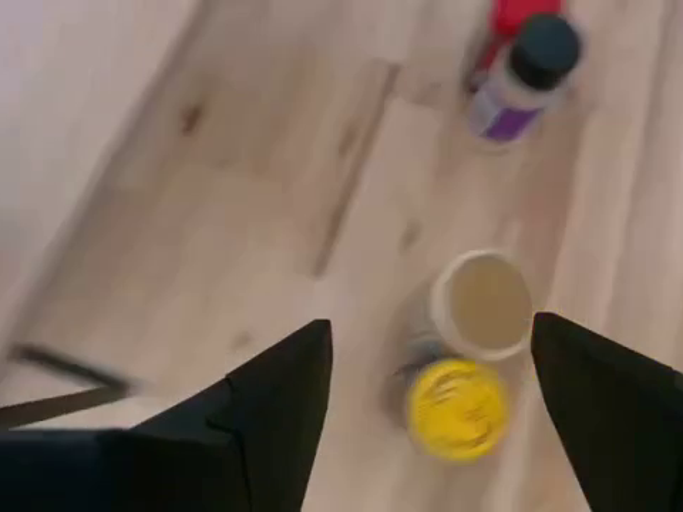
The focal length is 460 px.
**Question:** For a student exercise: find the displacement, in the gripper frame, from the fingertips to the yellow lid.
A) 2.5 centimetres left; 8.6 centimetres up; 9.3 centimetres forward
B) 2.5 centimetres left; 8.6 centimetres down; 9.3 centimetres forward
C) 2.5 centimetres right; 8.6 centimetres up; 9.3 centimetres forward
D) 2.5 centimetres right; 8.6 centimetres down; 9.3 centimetres forward
**Answer:** D

